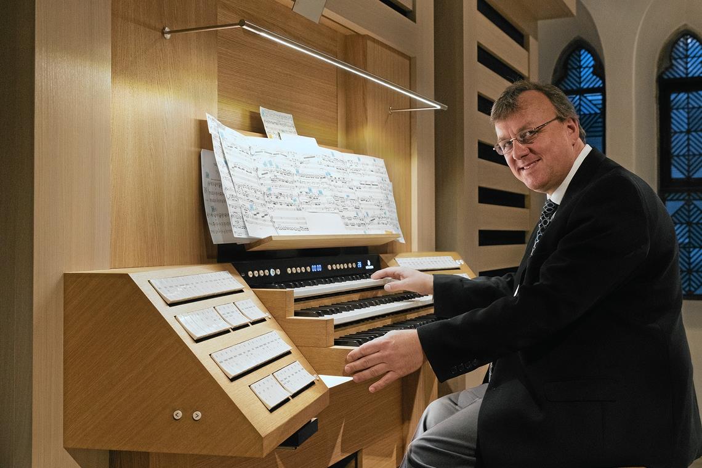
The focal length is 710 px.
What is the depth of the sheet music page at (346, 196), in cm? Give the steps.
Endpoints: (328, 149), (356, 234)
Real size ≈ 42.4 cm
Size in pixels = √((356 − 328)² + (234 − 149)²) = 89 px
Distance = focal length × real size / size in pixels = 710 × 42.4 / 89 = 338.2 cm
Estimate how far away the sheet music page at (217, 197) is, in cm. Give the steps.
Endpoints: (201, 150), (225, 244)
Real size ≈ 36.6 cm
Size in pixels = √((225 − 201)² + (244 − 150)²) = 97 px
Distance = focal length × real size / size in pixels = 710 × 36.6 / 97 = 267.9 cm
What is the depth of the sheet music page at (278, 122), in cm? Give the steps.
Endpoints: (260, 107), (297, 134)
Real size ≈ 20.7 cm
Size in pixels = √((297 − 260)² + (134 − 107)²) = 46 px
Distance = focal length × real size / size in pixels = 710 × 20.7 / 46 = 319.5 cm
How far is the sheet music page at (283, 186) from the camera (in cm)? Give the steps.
Endpoints: (266, 138), (287, 235)
Real size ≈ 40.4 cm
Size in pixels = √((287 − 266)² + (235 − 138)²) = 99 px
Distance = focal length × real size / size in pixels = 710 × 40.4 / 99 = 289.7 cm
